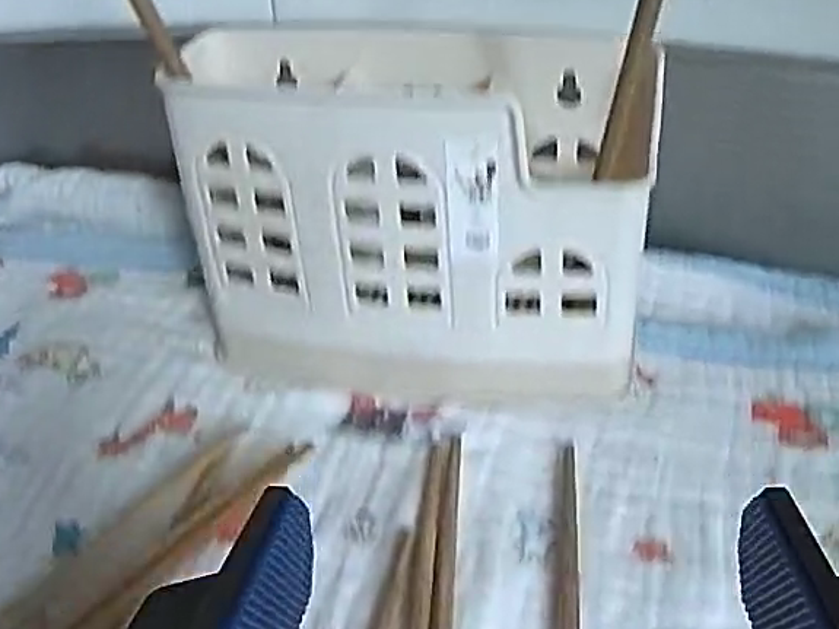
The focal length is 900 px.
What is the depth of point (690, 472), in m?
0.350
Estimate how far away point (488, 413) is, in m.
0.376
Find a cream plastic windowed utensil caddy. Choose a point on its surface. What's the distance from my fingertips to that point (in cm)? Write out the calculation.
Where the fingertips would meet: at (526, 526), depth ~ 12.9 cm
Cream plastic windowed utensil caddy: at (403, 218), depth ~ 33.6 cm
Forward = object depth - fingertip depth = 33.6 - 12.9 = 20.7 cm
Right of the fingertips ~ -4.4 cm
Down from the fingertips ~ -5.9 cm
Distance = sqrt(forward**2 + right**2 + down**2) = sqrt(20.7**2 + (-4.4)**2 + (-5.9)**2) = 22.0 cm
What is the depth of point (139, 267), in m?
0.467
